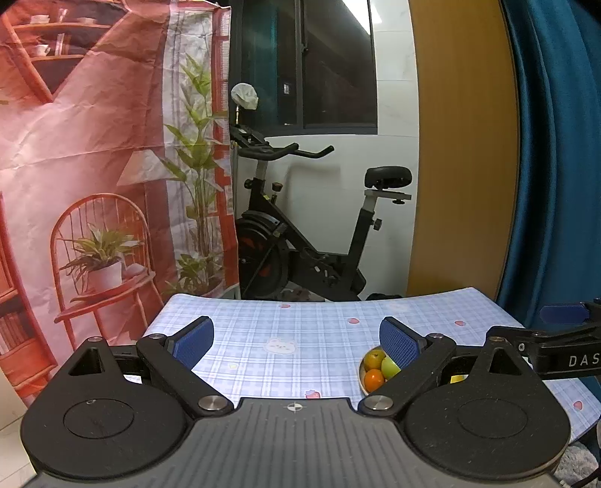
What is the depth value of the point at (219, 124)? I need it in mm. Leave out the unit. 1002
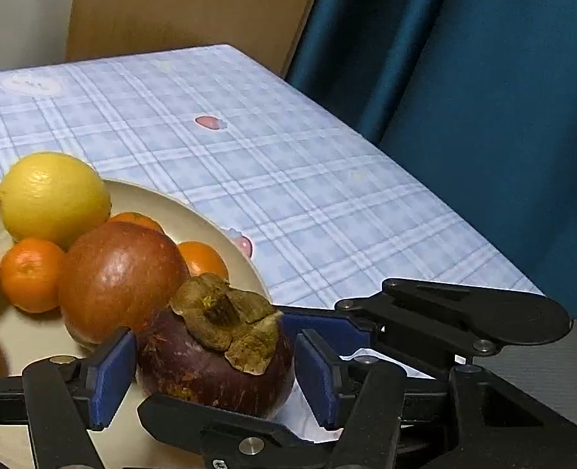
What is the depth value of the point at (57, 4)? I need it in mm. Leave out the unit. 911
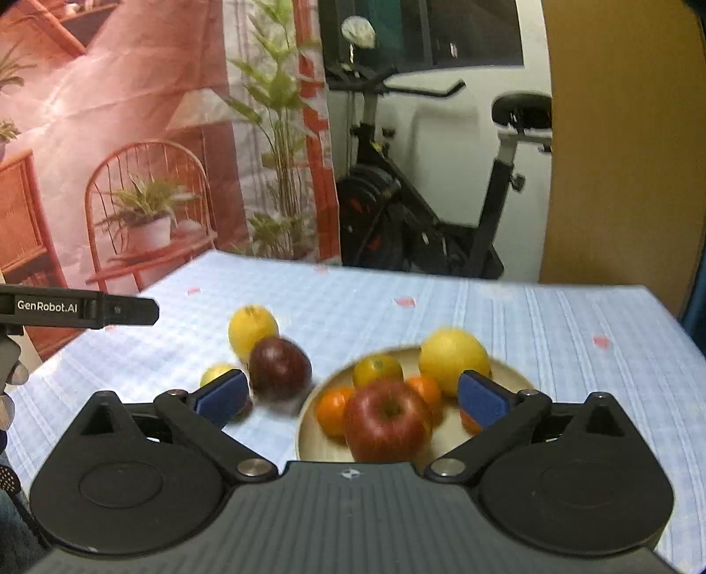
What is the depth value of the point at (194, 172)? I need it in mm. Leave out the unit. 858
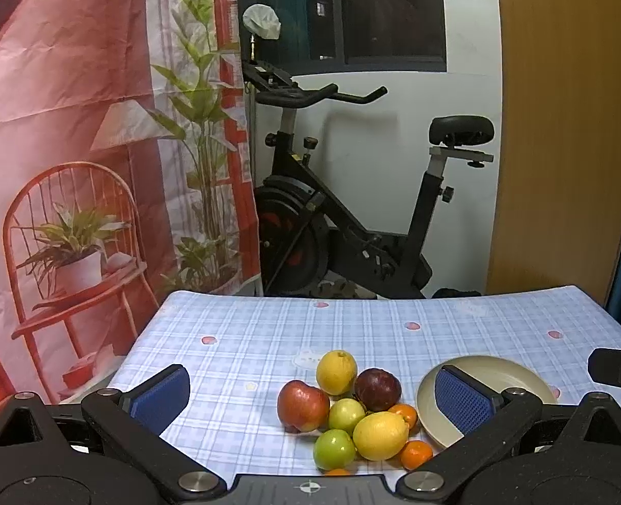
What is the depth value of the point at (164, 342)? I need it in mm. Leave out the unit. 574
